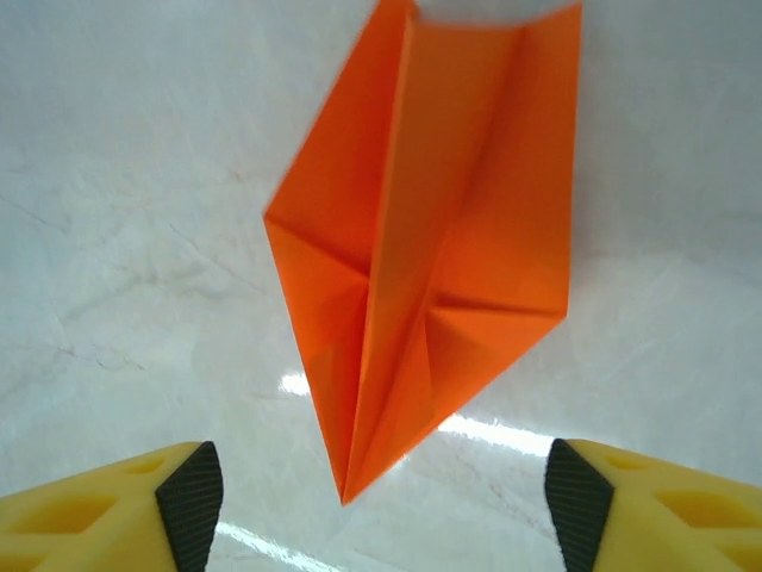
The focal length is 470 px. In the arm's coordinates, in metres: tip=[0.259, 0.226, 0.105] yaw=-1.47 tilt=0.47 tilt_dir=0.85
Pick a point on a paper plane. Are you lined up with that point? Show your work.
Paper plane: pixel (429, 238)
Spot straight below the gripper: (455, 358)
Error right in the image ≈ -0.008 m
Error up in the image ≈ 0.043 m
Image right, in the arm's axes = (cos(yaw), sin(yaw)) = (cos(-1.47), sin(-1.47)) = (0.101, -0.995)
Image up, in the arm's axes = (-sin(yaw), cos(yaw)) = (0.995, 0.101)
Move = error right × image right + error up × image up = -0.008 × (0.101, -0.995) + 0.043 × (0.995, 0.101) = (0.042, 0.012) m
Target = tip + move = (0.259, 0.226) + (0.042, 0.012) = (0.301, 0.238) m
Length of the move = √(0.042² + 0.012²) = 0.044 m
Lined up (within 0.02 m)? 0.044 ≥ 0.02, so no
